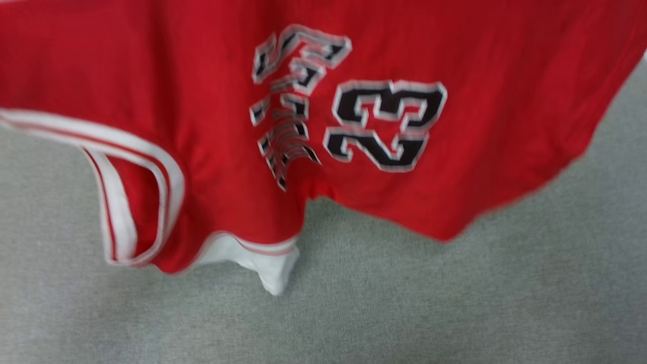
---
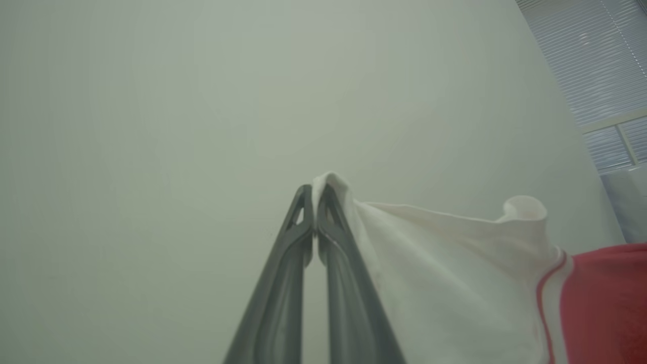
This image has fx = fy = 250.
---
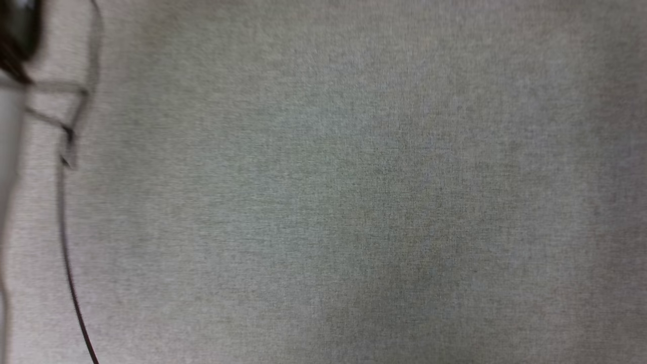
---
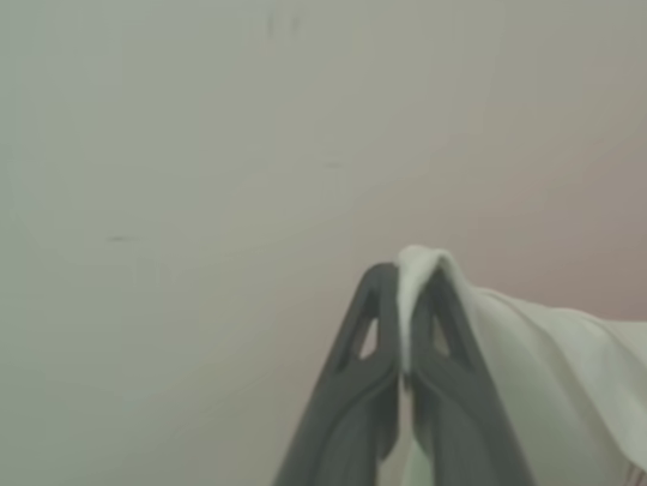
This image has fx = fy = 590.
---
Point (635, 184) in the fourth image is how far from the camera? 34.1 centimetres
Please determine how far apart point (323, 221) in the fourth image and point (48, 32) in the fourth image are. 16.1 centimetres
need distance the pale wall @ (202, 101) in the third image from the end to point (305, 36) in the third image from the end 27.1 centimetres
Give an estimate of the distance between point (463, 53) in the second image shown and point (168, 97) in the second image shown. 69.5 centimetres
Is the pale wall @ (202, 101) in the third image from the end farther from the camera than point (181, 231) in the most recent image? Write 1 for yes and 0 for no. 1
